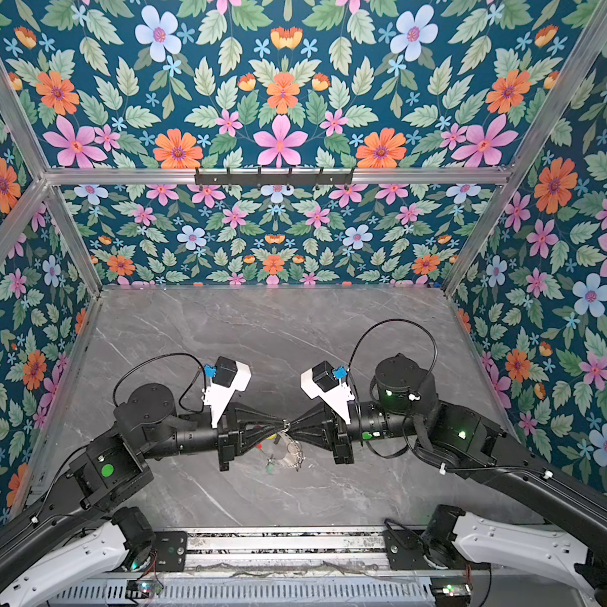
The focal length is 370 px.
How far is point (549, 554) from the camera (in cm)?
51.3
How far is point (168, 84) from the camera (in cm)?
79.9
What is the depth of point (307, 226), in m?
1.096
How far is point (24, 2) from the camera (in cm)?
69.5
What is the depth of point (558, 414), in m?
0.842
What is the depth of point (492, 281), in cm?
105.6
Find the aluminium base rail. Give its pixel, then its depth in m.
(330, 567), 0.743 m
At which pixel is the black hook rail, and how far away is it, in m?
(258, 177), 0.939 m
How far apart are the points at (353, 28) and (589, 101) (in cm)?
50.9
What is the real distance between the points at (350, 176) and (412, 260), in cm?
40.6
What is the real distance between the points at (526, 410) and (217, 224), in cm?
96.0
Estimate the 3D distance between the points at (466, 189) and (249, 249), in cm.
62.1
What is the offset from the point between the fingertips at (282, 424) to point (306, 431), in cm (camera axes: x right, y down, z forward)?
4.1, 2.1, 3.4
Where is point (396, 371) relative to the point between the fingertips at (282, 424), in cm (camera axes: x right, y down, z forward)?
14.8, -8.8, -5.9
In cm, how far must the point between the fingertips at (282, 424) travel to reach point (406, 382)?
19.0
